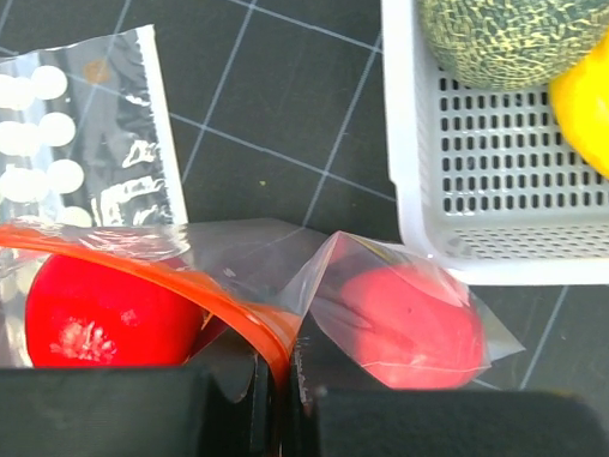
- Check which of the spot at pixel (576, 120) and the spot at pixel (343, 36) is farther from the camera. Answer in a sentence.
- The spot at pixel (343, 36) sits farther back.
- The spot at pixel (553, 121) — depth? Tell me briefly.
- Close to 37.1 cm.
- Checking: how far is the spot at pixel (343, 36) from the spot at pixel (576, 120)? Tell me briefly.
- Around 18.4 cm.
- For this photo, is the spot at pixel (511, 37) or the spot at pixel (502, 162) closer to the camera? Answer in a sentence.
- The spot at pixel (511, 37) is closer.
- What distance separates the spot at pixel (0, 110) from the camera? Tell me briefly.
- 40.3 cm or so.
